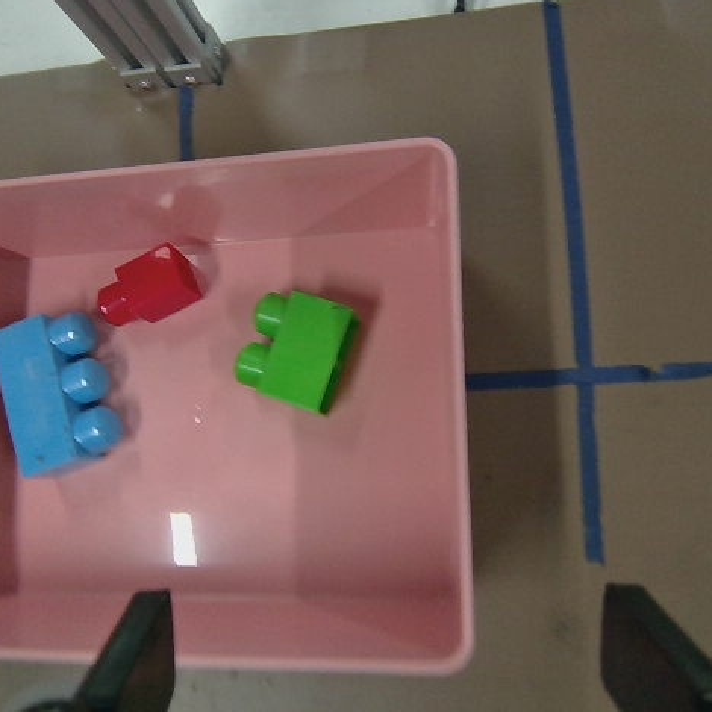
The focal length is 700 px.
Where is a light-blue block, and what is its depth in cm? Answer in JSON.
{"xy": [50, 385], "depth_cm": 42.6}
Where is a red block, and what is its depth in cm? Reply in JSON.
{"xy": [155, 287], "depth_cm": 42.7}
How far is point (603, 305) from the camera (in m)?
0.41
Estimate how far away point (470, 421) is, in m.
0.41
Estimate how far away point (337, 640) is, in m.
0.33
